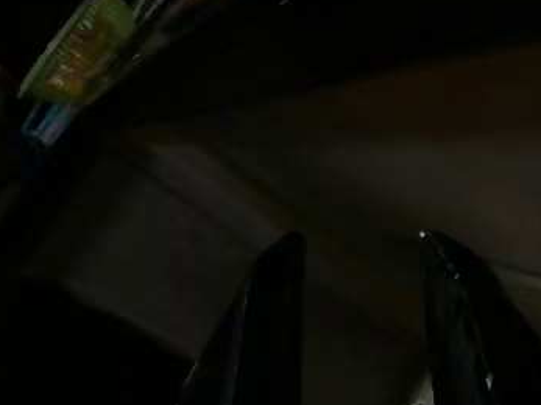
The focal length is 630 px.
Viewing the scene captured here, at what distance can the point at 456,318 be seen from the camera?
0.086 meters

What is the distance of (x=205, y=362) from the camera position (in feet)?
0.270

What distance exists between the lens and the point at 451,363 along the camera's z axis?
8.6 centimetres

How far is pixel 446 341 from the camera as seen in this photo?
0.292 feet

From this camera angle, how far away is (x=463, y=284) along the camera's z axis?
0.089 m
